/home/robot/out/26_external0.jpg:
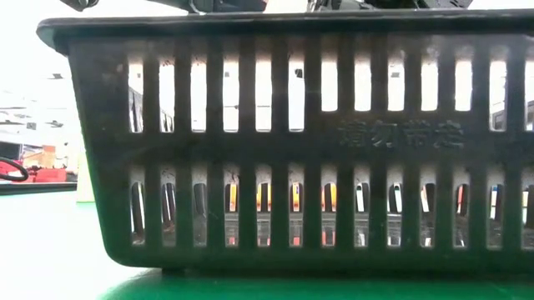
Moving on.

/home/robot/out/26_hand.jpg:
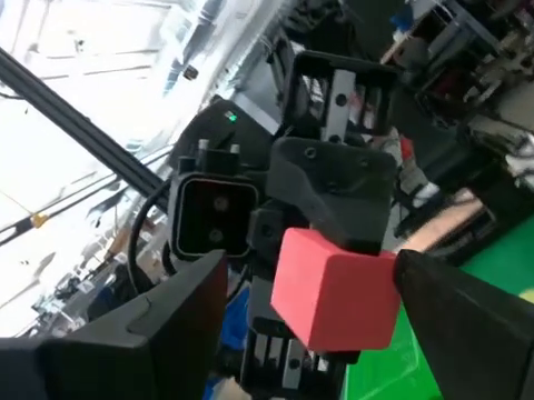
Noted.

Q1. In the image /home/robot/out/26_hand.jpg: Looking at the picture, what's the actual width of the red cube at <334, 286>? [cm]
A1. 4.2 cm

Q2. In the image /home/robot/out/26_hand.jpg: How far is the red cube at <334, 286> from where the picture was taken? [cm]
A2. Its depth is about 10.3 cm.

